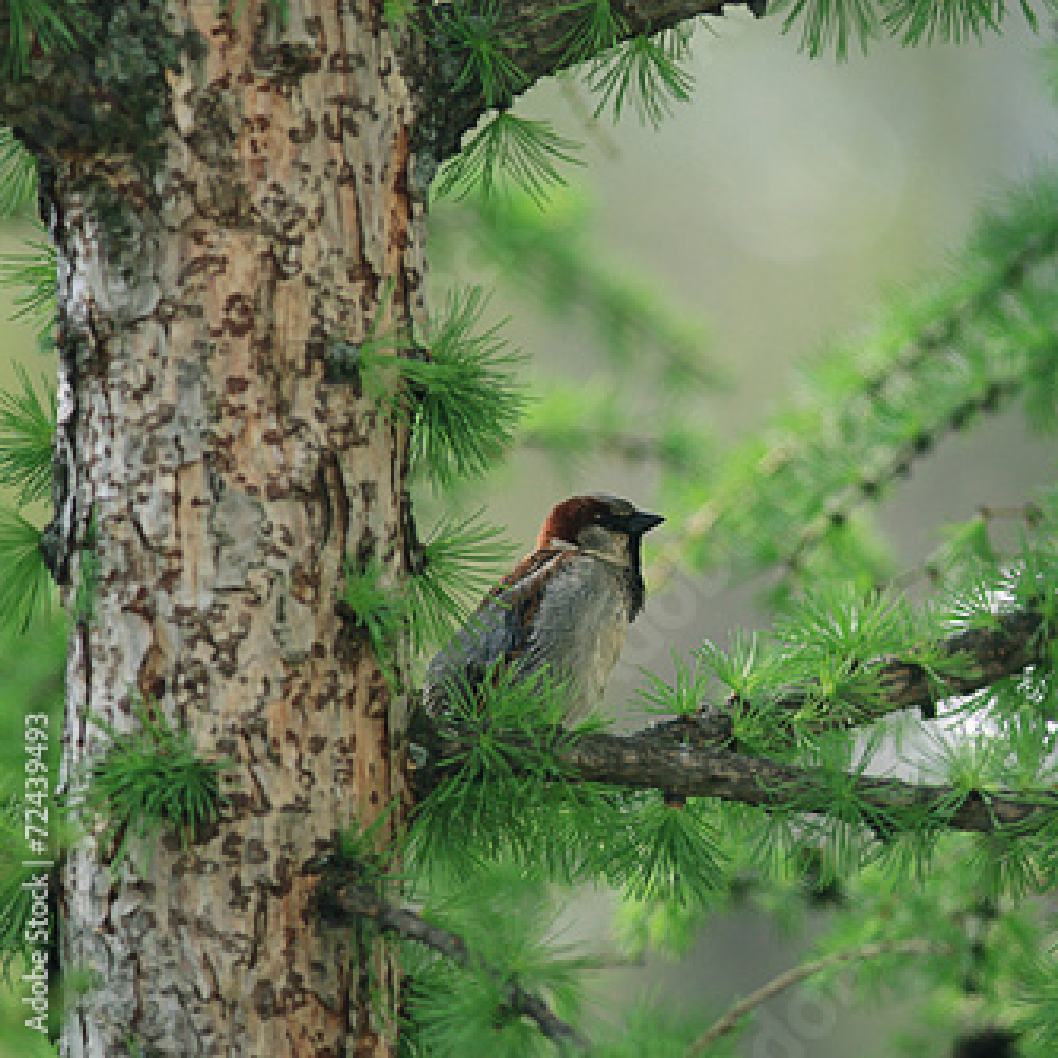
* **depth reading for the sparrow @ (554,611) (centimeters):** 87.2
